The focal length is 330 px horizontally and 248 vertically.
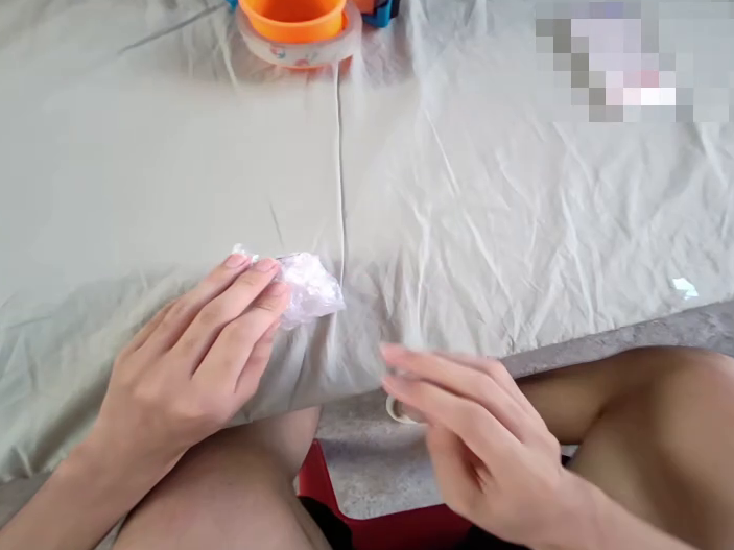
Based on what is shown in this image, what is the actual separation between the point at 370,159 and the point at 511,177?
0.127 m

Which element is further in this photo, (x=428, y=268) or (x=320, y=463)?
(x=320, y=463)

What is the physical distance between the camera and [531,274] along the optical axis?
0.279 metres

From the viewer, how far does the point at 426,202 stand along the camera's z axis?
10.81 inches

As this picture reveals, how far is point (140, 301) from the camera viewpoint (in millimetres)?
246

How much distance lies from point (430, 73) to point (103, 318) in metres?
0.387

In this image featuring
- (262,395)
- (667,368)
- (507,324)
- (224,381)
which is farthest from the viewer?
(667,368)

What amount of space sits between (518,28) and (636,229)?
0.290 m

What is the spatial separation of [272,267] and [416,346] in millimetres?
137

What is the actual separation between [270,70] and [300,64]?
4.1 cm

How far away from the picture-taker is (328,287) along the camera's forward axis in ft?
0.684

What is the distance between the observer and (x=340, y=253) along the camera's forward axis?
0.263 meters

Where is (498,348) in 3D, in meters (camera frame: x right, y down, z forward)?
(0.105, 0.076, 0.268)

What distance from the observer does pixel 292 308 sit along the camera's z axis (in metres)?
0.204

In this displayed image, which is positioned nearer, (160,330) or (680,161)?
(160,330)

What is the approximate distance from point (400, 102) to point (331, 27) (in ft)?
0.290

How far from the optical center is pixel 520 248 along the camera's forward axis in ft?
0.919

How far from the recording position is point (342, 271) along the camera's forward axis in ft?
0.858

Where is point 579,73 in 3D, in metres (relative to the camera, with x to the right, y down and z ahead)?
(0.215, -0.269, 0.307)

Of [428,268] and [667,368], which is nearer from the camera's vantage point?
[428,268]

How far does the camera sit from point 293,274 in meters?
0.203

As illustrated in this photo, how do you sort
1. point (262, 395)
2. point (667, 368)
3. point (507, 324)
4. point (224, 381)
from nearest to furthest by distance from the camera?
point (224, 381)
point (262, 395)
point (507, 324)
point (667, 368)

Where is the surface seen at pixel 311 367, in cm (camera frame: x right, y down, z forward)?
(-4.0, 8.9, 25.1)
